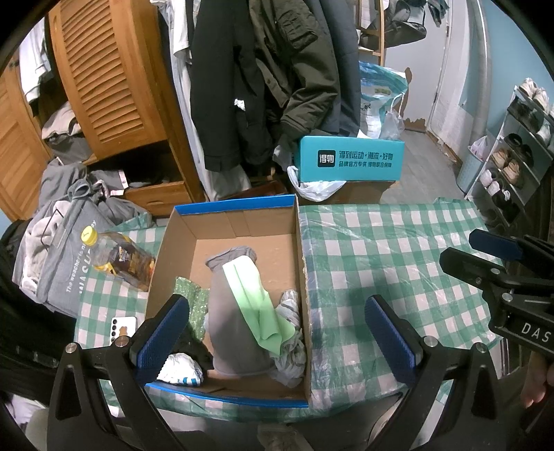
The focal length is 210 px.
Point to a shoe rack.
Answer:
[512,160]

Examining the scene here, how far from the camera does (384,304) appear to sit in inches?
3.62

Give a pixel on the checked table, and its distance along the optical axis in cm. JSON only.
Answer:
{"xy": [388, 250], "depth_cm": 41.4}

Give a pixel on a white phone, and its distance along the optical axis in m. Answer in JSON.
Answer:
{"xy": [121, 328], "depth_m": 0.330}

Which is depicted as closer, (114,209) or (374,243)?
(374,243)

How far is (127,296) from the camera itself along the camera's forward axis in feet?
1.26

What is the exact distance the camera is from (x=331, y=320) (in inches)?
12.86

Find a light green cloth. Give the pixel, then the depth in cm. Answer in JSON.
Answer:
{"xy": [256, 295], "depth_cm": 32.4}

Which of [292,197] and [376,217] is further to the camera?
[376,217]

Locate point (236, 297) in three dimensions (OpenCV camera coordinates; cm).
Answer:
(-5.7, 9.2, 29.4)

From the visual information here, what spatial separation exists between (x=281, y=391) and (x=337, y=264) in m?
0.25

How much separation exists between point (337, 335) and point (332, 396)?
4.16 inches

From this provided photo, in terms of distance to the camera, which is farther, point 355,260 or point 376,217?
point 376,217

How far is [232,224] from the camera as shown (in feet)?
1.33

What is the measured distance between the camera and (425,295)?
0.35m

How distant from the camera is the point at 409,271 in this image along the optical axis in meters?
0.38

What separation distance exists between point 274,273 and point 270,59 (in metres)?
0.57

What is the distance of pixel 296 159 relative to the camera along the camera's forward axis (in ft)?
1.98

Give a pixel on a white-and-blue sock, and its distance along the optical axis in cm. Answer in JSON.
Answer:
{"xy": [180, 369], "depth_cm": 22.6}

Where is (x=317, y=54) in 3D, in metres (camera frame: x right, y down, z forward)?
(0.101, -0.431, 0.369)

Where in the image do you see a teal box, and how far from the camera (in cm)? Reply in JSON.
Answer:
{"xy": [350, 160], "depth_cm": 56.4}

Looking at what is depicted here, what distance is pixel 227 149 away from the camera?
1.885 ft

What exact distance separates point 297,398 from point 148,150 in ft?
4.18
